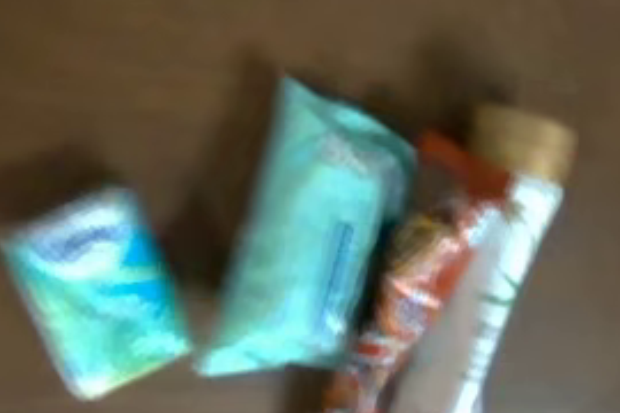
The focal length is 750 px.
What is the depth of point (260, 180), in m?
0.344
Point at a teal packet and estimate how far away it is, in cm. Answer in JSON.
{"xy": [334, 182], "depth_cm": 31.9}
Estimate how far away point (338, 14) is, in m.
0.350
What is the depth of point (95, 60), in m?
0.324
